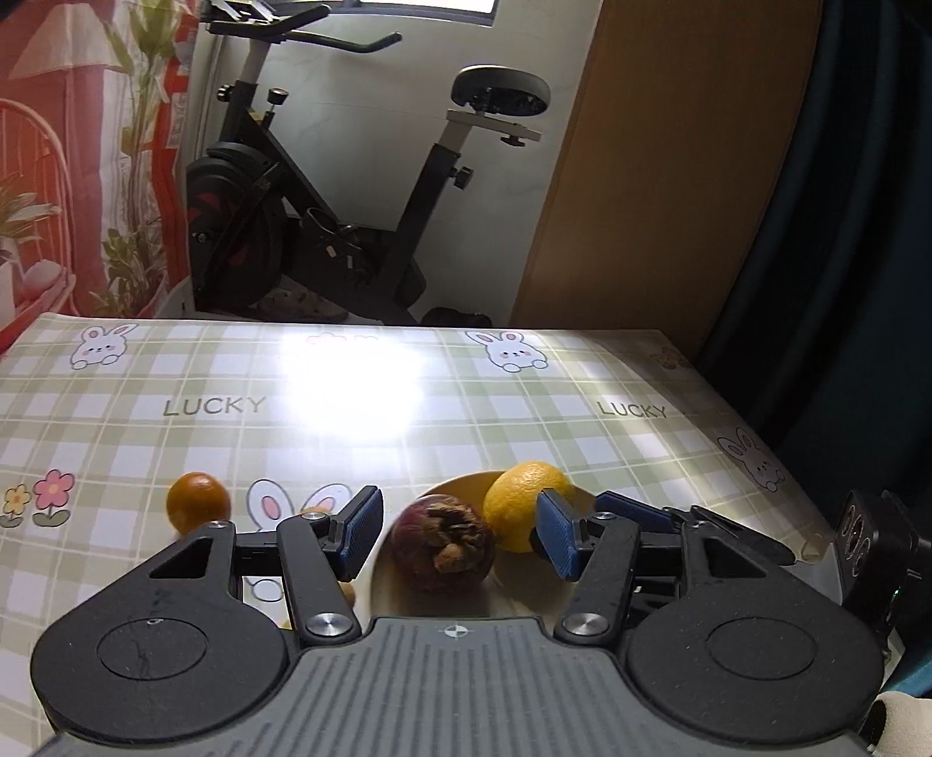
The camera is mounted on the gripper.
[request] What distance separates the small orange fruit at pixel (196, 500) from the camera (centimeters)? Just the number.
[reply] 21.9
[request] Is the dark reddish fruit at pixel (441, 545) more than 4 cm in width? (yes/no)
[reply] yes
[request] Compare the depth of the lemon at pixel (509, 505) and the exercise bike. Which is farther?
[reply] exercise bike
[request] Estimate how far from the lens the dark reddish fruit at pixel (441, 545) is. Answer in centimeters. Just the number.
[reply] 21.7
